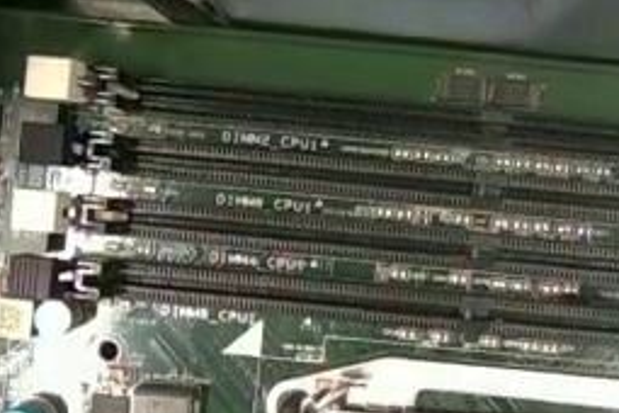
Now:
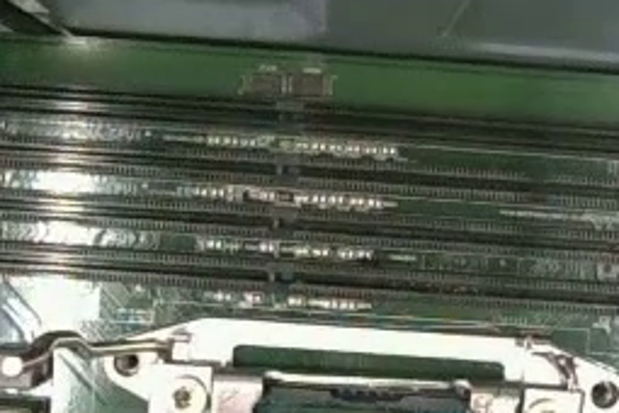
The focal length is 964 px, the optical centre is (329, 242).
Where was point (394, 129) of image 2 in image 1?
[613, 148]
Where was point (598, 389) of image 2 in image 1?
out of view
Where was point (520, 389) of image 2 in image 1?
out of view
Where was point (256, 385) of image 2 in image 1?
out of view
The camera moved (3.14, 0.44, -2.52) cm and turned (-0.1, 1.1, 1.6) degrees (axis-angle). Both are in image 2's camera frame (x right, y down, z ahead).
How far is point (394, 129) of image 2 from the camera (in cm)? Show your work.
In image 1: (613, 148)
Lens distortion: small
Without the rotation = (613, 148) rotated by (0.1, -1.1, -1.6) degrees = (590, 139)
Shift in x = 590 - 394 = 196 px
Pixels from centre = 590 - 329 = 261 px
Depth = (focal length * move right - pixels from centre * move ahead) / shift = (964 * 3.14 - 261 * (-2.52)) / 196 = (3026.96 - (-657.72)) / 196 = 3684.68 / 196 = 18.8 cm
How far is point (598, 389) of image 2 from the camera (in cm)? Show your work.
In image 1: out of view, so can't triangulate
Depth by eye ~ 19.5 cm
